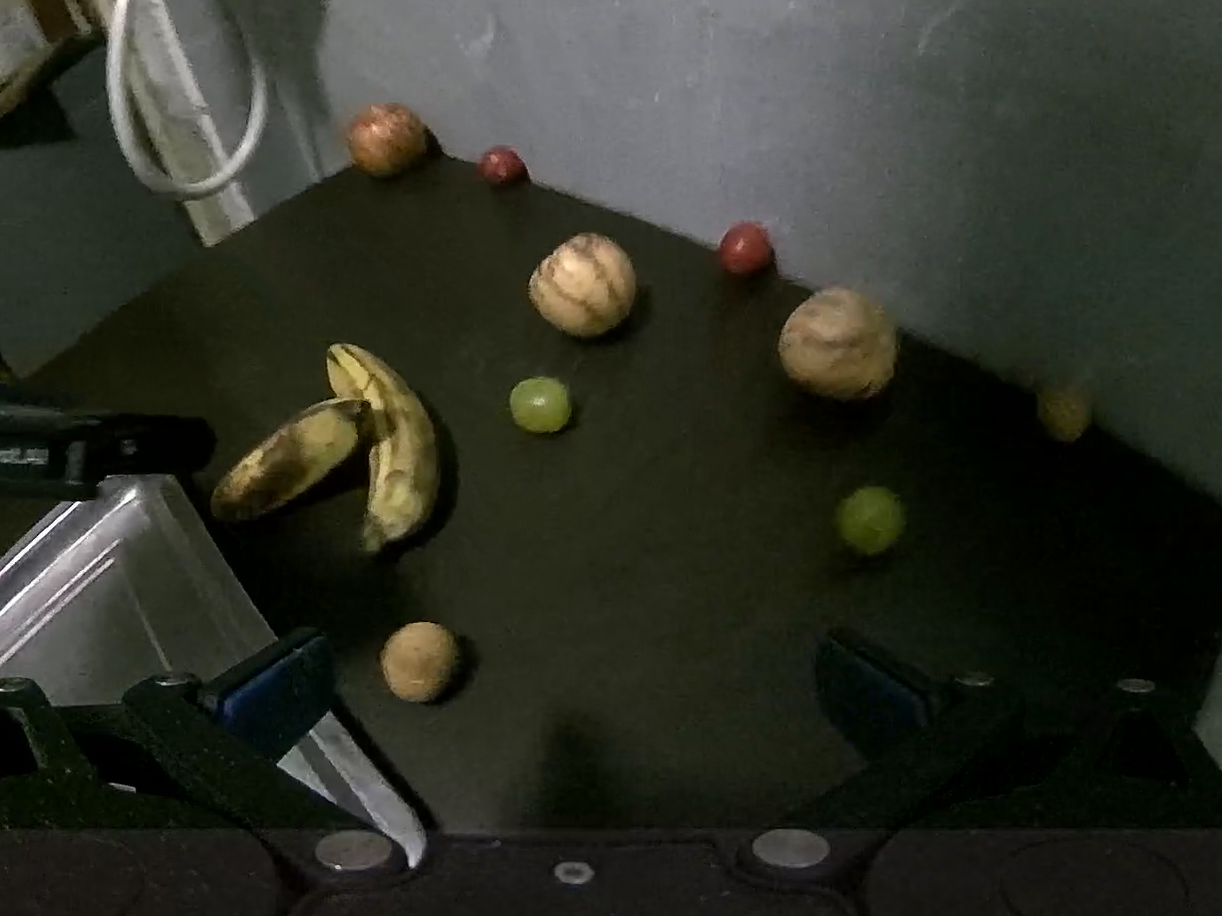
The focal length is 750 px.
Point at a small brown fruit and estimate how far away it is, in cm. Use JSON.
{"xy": [422, 662], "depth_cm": 25.1}
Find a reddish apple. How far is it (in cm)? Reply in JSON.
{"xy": [387, 139], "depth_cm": 53.3}
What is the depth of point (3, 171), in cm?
82.0
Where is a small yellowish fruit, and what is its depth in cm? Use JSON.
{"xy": [1065, 413], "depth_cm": 27.6}
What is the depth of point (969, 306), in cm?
32.1
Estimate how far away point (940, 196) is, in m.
0.296
